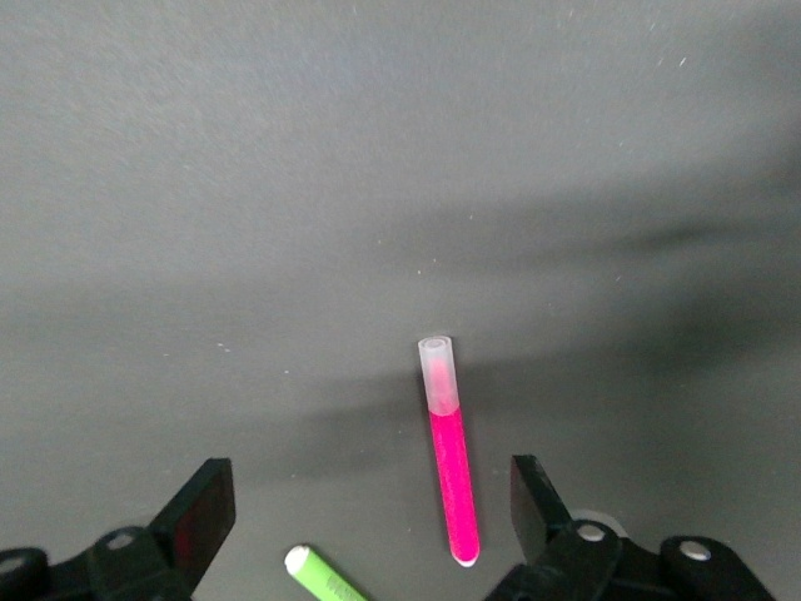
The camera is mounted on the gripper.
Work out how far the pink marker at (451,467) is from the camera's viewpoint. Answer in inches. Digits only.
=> 9.7
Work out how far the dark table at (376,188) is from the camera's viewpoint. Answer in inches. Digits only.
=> 8.2
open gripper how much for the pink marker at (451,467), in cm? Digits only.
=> 1.7
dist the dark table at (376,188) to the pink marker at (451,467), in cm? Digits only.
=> 14.3
